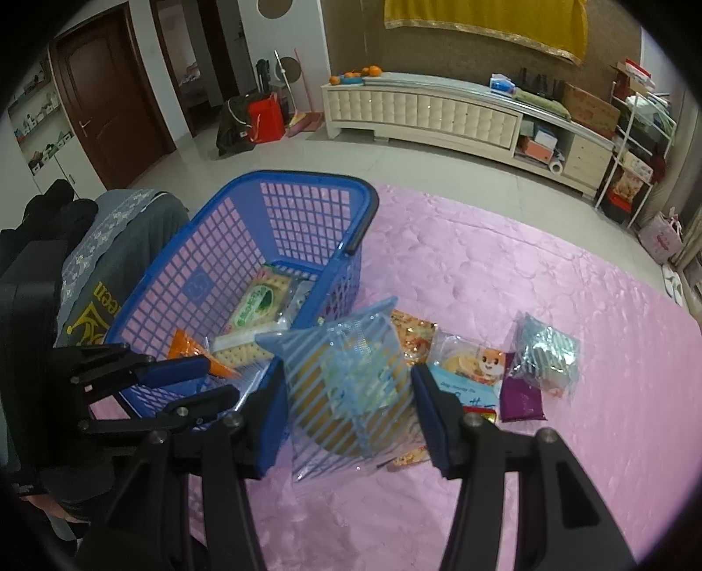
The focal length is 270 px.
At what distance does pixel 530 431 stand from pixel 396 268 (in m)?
0.249

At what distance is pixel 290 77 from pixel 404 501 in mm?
2264

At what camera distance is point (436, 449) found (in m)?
0.075

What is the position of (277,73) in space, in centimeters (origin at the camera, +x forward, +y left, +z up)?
(141.3, 56.1, 167.1)

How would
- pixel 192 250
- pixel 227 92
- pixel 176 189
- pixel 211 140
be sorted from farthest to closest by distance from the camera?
pixel 227 92 > pixel 211 140 > pixel 176 189 > pixel 192 250

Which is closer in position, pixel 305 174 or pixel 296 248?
pixel 305 174

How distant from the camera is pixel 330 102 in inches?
51.34

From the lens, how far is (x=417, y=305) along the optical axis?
0.300 meters

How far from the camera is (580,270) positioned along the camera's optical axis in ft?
0.992

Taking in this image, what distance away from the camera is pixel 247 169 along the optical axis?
143.5 centimetres

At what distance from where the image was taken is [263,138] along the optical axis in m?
1.604

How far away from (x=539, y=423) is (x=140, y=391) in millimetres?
373

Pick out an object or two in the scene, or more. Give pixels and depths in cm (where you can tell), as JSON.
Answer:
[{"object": "blue-striped clear snack bag", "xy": [351, 378]}, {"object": "fox-print pack", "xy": [470, 365], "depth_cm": 22.2}, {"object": "purple packet", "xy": [522, 398], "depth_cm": 21.8}, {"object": "pink tablecloth", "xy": [527, 272], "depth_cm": 31.0}]

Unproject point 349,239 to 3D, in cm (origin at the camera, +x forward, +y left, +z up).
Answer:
(18.9, 0.2, 4.2)

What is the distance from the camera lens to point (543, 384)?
21.5 cm

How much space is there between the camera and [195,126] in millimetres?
2366

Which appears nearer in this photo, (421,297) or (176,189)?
(421,297)

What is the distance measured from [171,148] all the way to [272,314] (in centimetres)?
293.4
